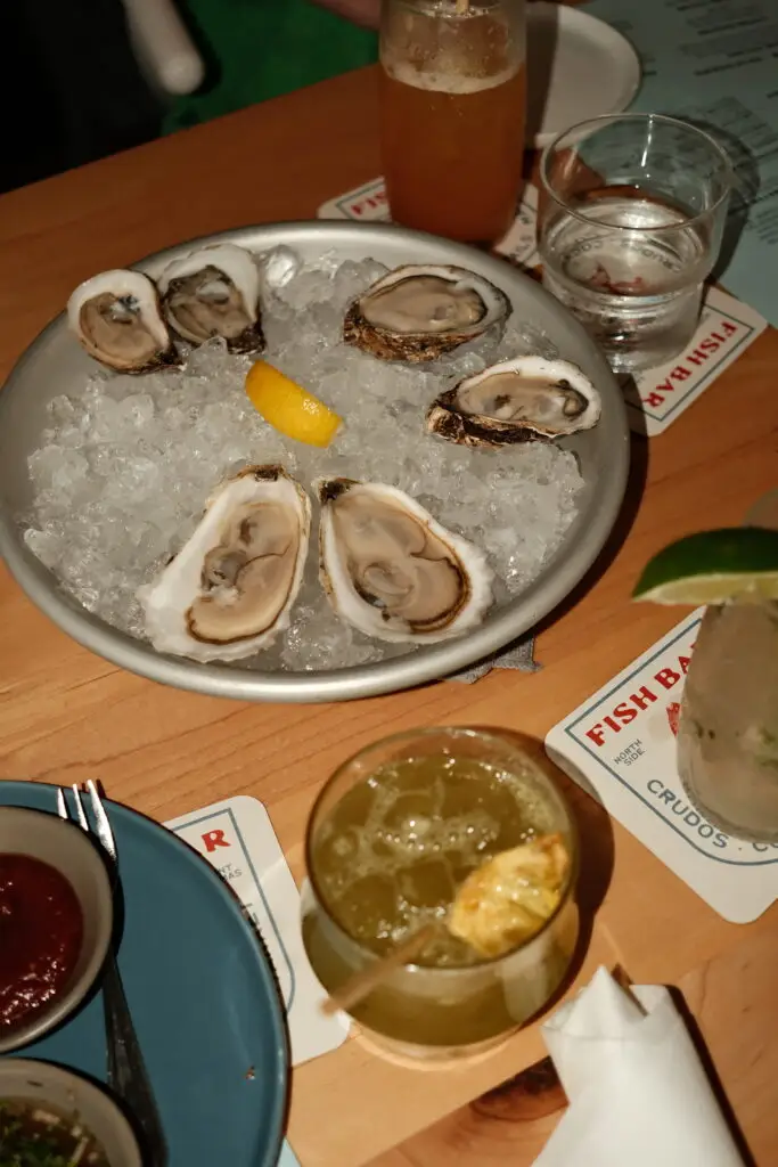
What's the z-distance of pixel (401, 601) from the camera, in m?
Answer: 0.567 m.
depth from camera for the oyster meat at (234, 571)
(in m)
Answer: 0.582 m.
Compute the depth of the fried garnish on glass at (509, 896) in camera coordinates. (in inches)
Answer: 18.8 in.
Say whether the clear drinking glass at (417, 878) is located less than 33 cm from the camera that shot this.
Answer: No.
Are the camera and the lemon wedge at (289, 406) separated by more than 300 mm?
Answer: Yes.
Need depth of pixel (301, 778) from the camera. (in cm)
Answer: 56.1 cm.
